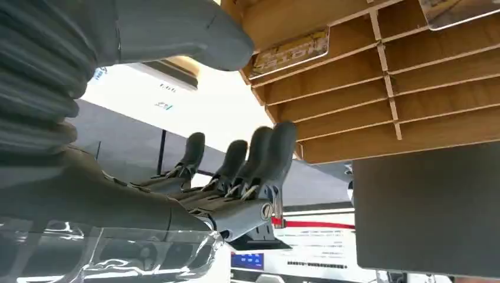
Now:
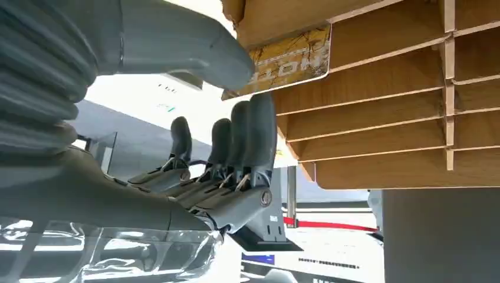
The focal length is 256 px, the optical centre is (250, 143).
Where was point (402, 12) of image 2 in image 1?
[353, 25]
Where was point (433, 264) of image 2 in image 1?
[394, 218]
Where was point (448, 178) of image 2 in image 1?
[400, 147]
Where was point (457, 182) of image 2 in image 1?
[406, 149]
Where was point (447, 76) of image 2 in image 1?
[383, 69]
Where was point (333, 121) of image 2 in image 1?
[311, 106]
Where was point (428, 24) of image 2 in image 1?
[366, 34]
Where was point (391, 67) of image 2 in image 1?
[350, 63]
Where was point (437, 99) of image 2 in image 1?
[382, 86]
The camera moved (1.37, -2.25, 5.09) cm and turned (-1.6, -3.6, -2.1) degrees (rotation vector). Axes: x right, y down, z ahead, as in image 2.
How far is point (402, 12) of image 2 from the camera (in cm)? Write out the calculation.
Same point in image 1: (353, 25)
Lens distortion: small
Corrected for the turn = (353, 25) rotated by (1.6, 3.6, 2.1) degrees = (378, 17)
Disparity in x = 378 - 402 = -24 px
Pixels from centre = 378 - 250 = 128 px
Depth = (focal length · move right - pixels from centre · move ahead) / disparity = (256 · 1.37 - 128 · 5.09) / (-24) = (350.72 - 651.52) / (-24) = -300.8 / (-24) = 12.5 cm
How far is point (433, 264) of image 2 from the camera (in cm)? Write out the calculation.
Same point in image 1: (394, 218)
Lens distortion: small
Corrected for the turn = (394, 218) rotated by (1.6, 3.6, 2.1) degrees = (412, 219)
Disparity in y = 219 - 264 = -45 px
Pixels from centre = 219 - 143 = 76 px
Depth = (focal length · move down - pixels from centre · move ahead) / disparity = (256 · (-2.25) - 76 · 5.09) / (-45) = (-576 - 386.84) / (-45) = -962.84 / (-45) = 21.4 cm
